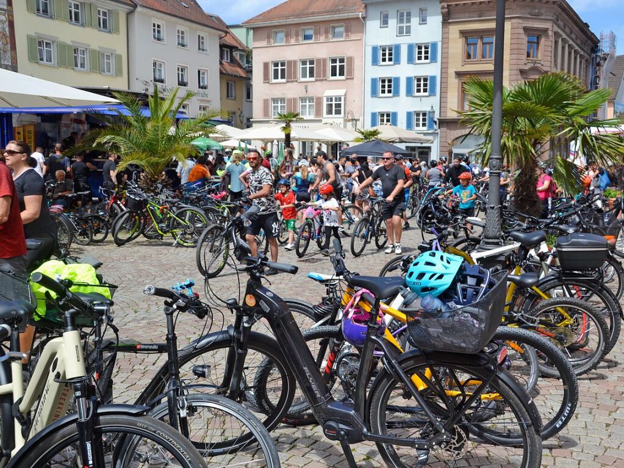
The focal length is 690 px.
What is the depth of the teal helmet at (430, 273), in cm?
394.1
